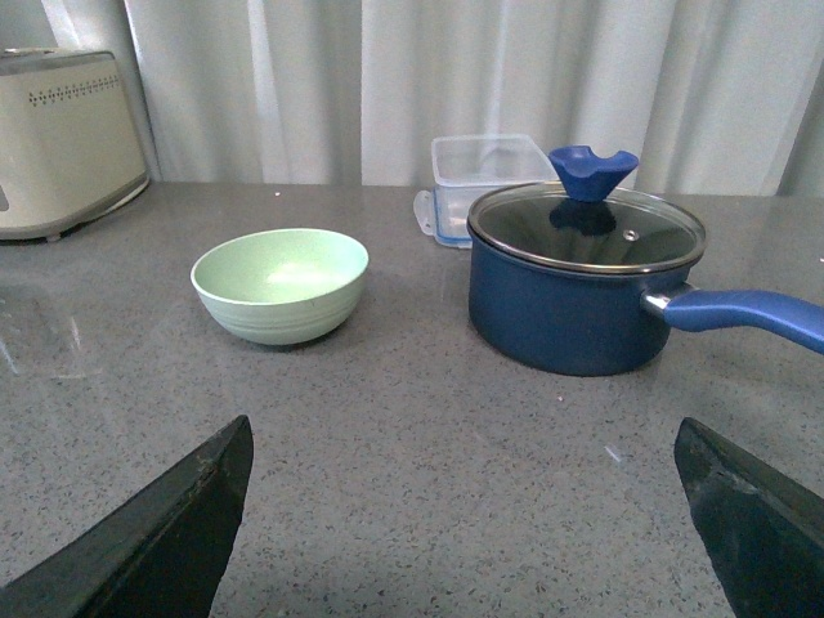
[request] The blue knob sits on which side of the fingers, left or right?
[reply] right
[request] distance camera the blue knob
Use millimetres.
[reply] around 339 mm
